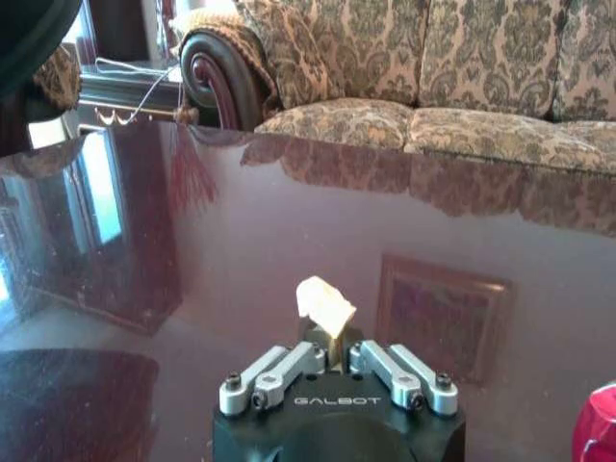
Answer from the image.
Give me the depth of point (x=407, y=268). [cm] 31.6 centimetres.
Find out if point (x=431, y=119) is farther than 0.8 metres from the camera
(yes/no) Yes.
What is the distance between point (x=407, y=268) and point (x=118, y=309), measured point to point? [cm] 26.8 centimetres.
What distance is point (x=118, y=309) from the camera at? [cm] 26.6 centimetres.
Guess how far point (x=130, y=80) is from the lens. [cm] 143.1 centimetres.
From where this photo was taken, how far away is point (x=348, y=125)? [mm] 1042 millimetres.
